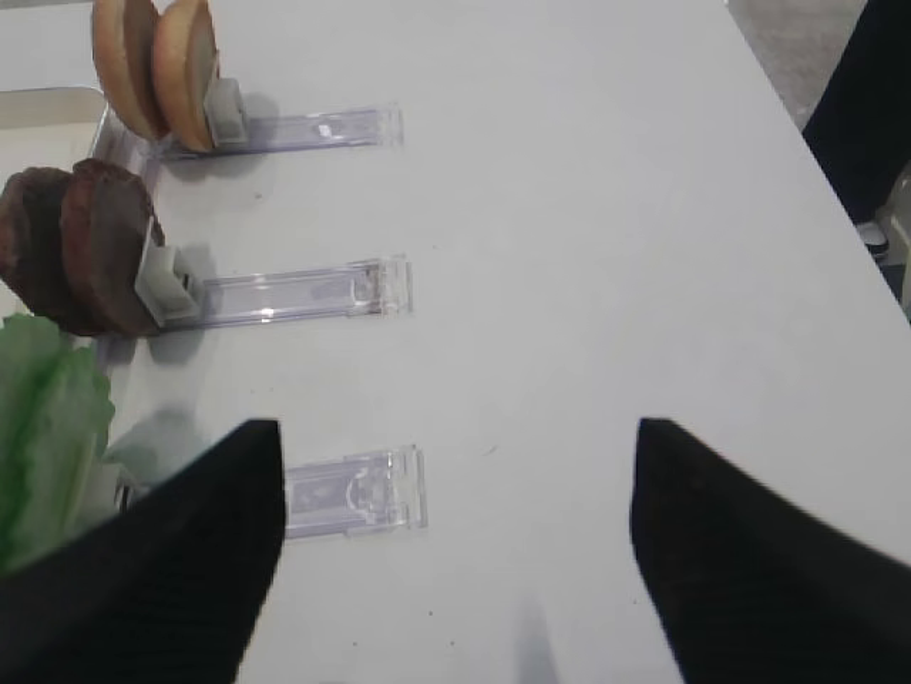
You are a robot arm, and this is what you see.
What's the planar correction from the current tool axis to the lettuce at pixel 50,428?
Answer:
left 149 mm, down 64 mm
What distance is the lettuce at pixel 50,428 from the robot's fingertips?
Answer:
203 mm
